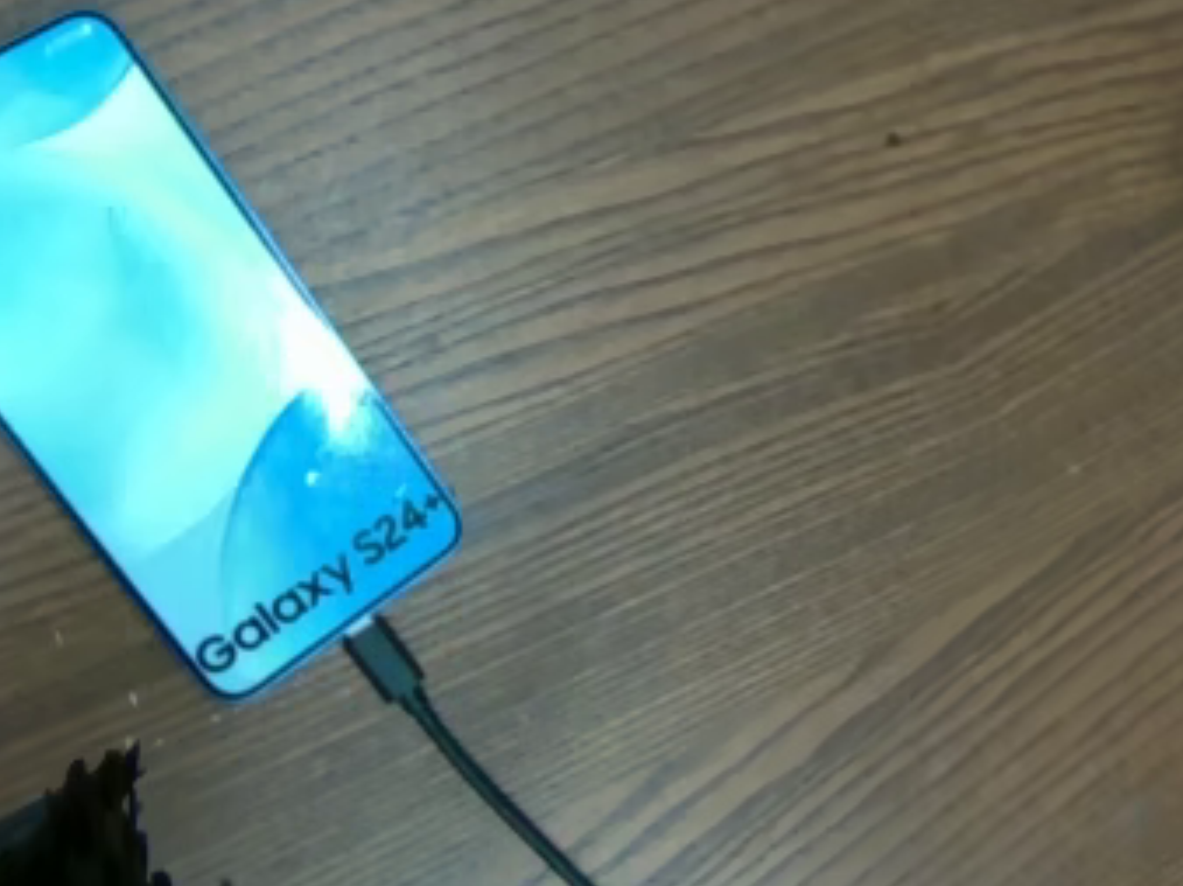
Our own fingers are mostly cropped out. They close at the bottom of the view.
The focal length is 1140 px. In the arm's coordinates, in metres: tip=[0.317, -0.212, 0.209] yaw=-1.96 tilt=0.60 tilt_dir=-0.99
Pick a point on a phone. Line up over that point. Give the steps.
Phone: at (36, 201)
Where the gripper would land: (388, 597)
Gap right in the image ≈ -0.081 m
Gap up in the image ≈ 0.093 m
Image right, in the arm's axes = (cos(yaw), sin(yaw)) = (cos(-1.96), sin(-1.96)) = (-0.379, -0.925)
Image up, in the arm's axes = (-sin(yaw), cos(yaw)) = (0.925, -0.379)
Move = gap right × image right + gap up × image up = -0.081 × (-0.379, -0.925) + 0.093 × (0.925, -0.379) = (0.117, 0.040) m
Goal = tip + move = (0.317, -0.212) + (0.117, 0.040) = (0.434, -0.172) m
Length of the move = √(0.117² + 0.040²) = 0.124 m
Already lined up (within 0.02 m)? 0.124 ≥ 0.02, so no
